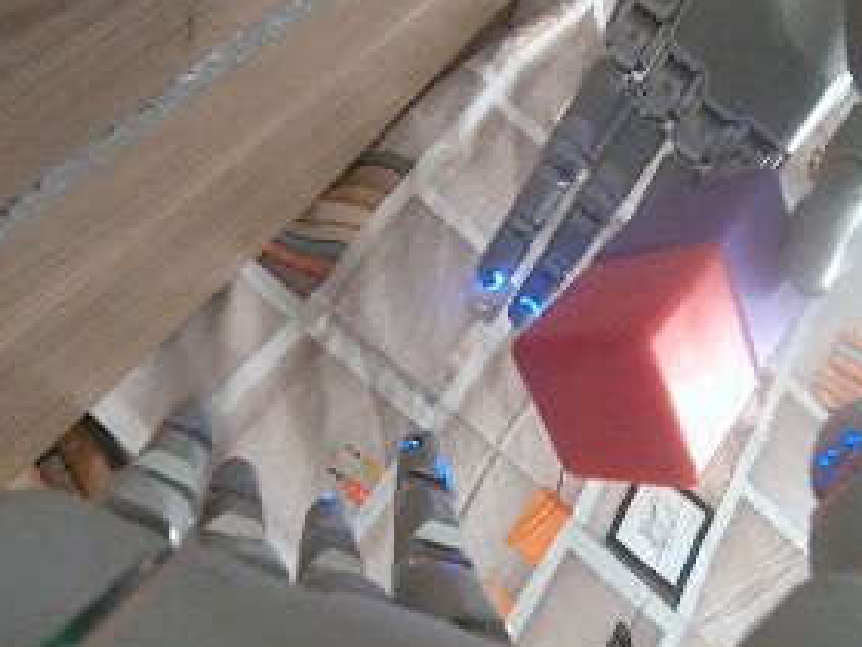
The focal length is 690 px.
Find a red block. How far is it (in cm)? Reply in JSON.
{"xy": [632, 358], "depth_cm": 15.2}
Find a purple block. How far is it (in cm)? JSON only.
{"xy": [728, 214], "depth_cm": 17.9}
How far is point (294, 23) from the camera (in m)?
0.402
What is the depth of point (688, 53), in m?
0.250
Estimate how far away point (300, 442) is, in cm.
59.7
